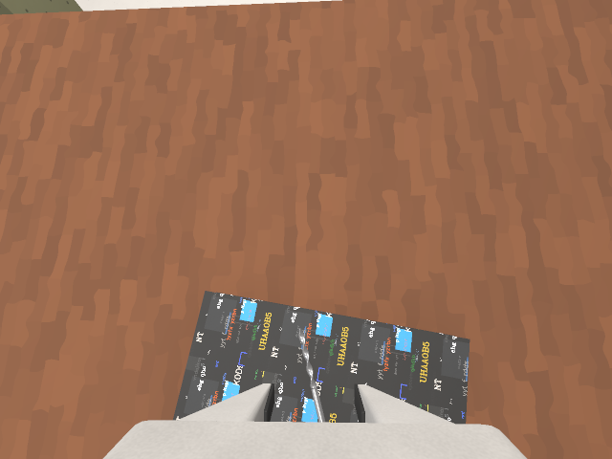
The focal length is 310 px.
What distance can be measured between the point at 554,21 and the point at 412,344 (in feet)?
1.028

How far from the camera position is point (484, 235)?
9.14 inches

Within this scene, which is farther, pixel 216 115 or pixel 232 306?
pixel 216 115

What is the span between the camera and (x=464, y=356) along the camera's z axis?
191mm

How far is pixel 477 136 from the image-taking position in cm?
25.2

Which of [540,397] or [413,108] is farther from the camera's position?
[413,108]

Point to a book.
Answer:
(337, 360)

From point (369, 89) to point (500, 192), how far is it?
0.138m

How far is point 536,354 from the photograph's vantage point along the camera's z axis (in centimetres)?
21.0

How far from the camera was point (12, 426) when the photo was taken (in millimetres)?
218

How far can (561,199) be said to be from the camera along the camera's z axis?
236 millimetres

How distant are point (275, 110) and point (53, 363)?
0.264 metres

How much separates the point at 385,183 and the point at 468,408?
0.553 ft

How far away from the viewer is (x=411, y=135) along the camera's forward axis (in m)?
0.256

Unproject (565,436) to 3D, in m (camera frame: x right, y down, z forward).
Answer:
(0.168, 0.134, 0.198)

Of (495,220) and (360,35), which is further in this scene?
(360,35)

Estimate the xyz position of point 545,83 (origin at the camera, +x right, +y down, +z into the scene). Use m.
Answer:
(0.204, -0.124, 0.261)

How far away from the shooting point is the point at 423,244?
233 mm
